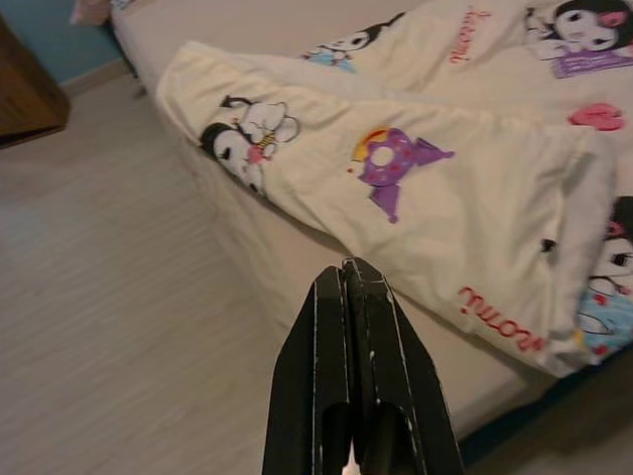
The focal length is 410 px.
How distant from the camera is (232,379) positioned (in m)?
0.90

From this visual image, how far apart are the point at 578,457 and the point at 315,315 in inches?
39.20

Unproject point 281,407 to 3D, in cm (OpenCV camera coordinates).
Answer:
(-0.6, 2.9, 7.1)

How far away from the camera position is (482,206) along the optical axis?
1.438 ft

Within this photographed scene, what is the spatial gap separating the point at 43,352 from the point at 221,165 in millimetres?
733

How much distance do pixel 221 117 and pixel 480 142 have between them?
1.185ft

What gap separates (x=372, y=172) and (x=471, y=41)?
1.261ft

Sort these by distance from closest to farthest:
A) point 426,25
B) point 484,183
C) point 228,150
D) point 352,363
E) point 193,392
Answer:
point 352,363, point 484,183, point 228,150, point 426,25, point 193,392

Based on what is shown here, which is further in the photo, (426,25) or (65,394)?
(65,394)

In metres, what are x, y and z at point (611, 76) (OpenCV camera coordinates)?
(0.447, -0.245, 0.619)

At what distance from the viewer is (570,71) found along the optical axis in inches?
25.45

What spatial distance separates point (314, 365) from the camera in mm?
74

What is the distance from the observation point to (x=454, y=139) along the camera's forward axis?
1.609ft

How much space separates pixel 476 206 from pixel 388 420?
412mm

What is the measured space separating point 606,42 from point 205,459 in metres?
1.05

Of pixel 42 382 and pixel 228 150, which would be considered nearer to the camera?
pixel 228 150

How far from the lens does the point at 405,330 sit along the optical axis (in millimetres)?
80

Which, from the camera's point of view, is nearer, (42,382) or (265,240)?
(265,240)

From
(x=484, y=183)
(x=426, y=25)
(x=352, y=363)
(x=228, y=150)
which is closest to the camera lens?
(x=352, y=363)

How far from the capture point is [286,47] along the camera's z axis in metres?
0.81

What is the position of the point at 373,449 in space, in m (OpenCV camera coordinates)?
(0.010, 0.036, 0.070)

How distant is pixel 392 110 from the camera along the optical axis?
1.735 ft

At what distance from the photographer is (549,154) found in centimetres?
43.6
